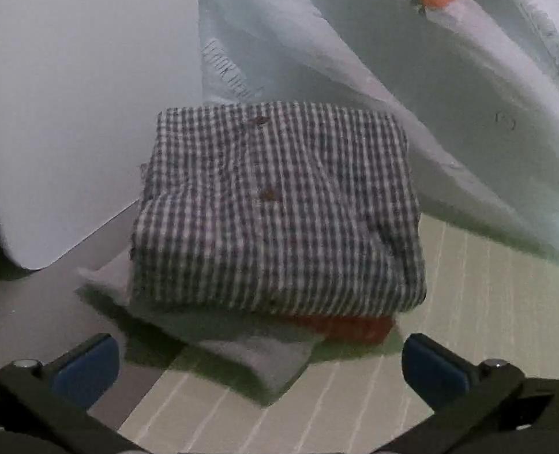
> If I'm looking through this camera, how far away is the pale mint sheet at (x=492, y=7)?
0.411 metres.
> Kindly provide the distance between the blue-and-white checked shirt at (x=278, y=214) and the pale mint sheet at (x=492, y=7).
0.370 metres.
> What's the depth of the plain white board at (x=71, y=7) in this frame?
0.341 metres.
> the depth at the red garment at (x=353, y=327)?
0.350 metres.
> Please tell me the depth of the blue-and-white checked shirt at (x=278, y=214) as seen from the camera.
0.319 metres.
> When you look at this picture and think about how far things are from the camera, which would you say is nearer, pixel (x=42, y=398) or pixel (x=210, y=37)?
Pixel (x=42, y=398).
